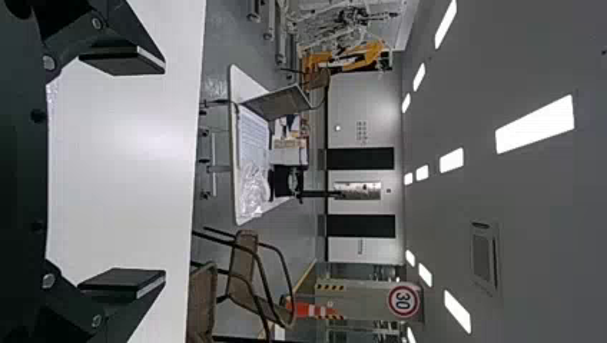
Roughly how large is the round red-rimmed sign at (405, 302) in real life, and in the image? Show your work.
Real size ≈ 44.3 cm
Edges: (388, 302), (420, 302)
Size in the image = 420 - 388 = 32 px
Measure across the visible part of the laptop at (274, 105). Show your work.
Real size ≈ 21.9 cm
Edges: (255, 112), (306, 95)
Size in the image = √((306 - 255)² + (112 - 95)²) = 54 px
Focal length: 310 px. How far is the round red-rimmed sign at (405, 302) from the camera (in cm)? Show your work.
Distance from the camera = focal length × real size / size in the image = 310 × 44.3 / 32 = 429.2 cm
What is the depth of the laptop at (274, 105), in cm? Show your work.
Distance from the camera = focal length × real size / size in the image = 310 × 21.9 / 54 = 125.7 cm
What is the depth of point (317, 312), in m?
4.46
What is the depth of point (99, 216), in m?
0.41
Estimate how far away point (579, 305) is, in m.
2.22
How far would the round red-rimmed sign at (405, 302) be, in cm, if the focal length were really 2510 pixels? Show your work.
Distance from the camera = focal length × real size / size in the image = 2510 × 44.3 / 32 = 3474.8 cm
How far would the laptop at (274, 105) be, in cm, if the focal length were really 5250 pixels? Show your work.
Distance from the camera = focal length × real size / size in the image = 5250 × 21.9 / 54 = 2129.2 cm
